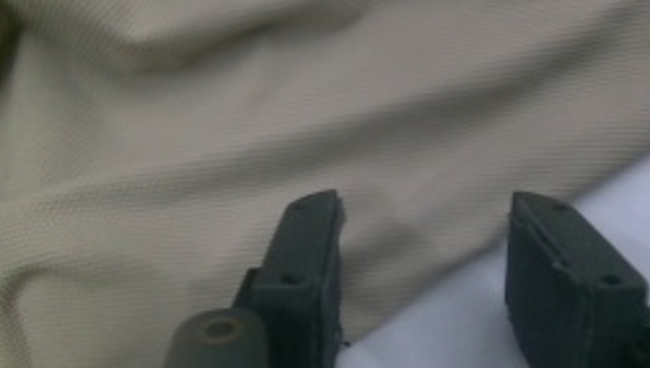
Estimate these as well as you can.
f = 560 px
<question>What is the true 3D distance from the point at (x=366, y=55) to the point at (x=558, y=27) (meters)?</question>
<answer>0.039</answer>
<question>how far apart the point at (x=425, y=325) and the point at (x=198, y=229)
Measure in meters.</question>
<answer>0.044</answer>
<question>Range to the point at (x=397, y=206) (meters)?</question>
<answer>0.101</answer>
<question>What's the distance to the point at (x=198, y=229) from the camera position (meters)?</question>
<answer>0.104</answer>
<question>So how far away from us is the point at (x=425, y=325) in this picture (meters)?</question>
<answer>0.096</answer>
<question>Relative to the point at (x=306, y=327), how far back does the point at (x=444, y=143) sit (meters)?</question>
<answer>0.038</answer>
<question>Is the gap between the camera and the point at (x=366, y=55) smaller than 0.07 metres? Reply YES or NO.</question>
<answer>NO</answer>
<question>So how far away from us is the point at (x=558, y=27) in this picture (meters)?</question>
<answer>0.110</answer>
